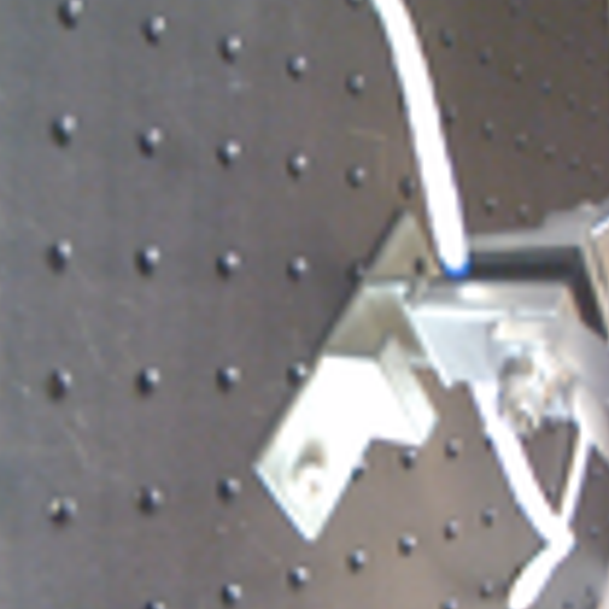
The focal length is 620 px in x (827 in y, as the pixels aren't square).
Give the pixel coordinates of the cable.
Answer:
[418,90]

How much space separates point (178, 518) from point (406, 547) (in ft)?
0.311

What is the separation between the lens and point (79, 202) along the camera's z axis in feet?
0.504

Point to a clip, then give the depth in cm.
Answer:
[342,430], 19.9 cm

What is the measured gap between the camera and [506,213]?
0.259 m

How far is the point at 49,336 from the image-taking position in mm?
149

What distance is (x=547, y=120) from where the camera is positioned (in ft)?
0.923

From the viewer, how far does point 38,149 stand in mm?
147

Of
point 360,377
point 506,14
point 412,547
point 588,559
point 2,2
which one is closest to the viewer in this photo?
point 2,2

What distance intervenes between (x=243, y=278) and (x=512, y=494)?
15.1cm

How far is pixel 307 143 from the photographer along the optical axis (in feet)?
0.645

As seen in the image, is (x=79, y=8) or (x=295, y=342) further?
(x=295, y=342)

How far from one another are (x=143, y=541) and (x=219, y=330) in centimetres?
5.0

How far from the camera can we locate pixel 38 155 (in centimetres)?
14.7

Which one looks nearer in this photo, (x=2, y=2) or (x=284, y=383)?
(x=2, y=2)

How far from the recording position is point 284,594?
18.9 cm

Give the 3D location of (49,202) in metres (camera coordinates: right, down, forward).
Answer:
(-0.065, -0.020, 0.149)

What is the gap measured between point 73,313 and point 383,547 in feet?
0.406

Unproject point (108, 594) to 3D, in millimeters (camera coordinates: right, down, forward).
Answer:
(-53, 58, 156)
